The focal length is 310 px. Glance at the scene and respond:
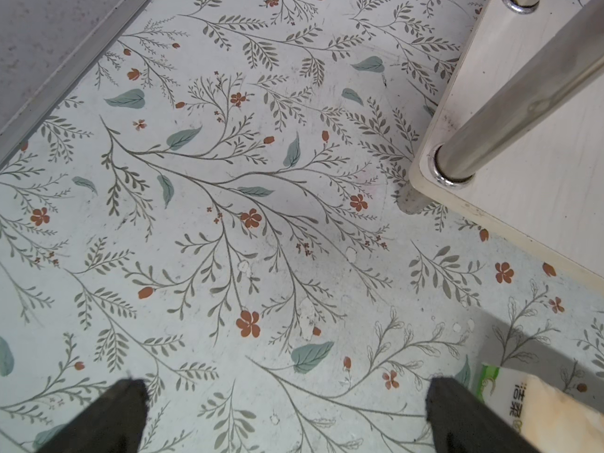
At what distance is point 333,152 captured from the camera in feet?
0.886

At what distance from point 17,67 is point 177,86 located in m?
0.157

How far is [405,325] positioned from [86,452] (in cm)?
21.2

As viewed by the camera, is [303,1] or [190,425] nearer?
[190,425]

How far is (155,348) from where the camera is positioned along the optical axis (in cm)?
21.9

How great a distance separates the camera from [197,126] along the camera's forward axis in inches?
10.42

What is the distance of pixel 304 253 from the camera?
24.5 cm

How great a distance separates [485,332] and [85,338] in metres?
0.289

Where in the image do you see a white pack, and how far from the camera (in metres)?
(572, 424), 0.179 metres

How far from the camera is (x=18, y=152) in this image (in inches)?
9.65

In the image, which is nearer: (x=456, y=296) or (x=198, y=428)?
(x=198, y=428)

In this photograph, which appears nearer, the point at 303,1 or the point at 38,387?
the point at 38,387

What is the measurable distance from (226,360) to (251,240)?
0.082m

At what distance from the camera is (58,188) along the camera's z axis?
0.240 metres

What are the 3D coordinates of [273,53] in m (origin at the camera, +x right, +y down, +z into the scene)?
(-0.027, -0.153, 0.291)

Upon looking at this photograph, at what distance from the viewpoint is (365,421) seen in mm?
220

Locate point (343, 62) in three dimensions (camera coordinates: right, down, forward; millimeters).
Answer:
(39, -146, 295)

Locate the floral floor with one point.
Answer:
(207, 182)

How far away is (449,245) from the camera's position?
25.9 cm
